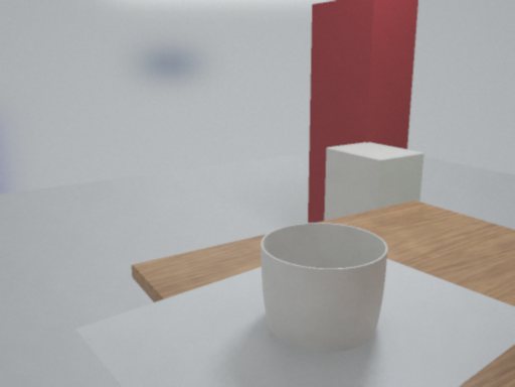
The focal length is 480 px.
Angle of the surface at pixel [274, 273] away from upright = 1 degree
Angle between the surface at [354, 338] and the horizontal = 81 degrees
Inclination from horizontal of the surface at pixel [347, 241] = 89 degrees
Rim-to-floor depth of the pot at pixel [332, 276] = 0.120m
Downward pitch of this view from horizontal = 15 degrees
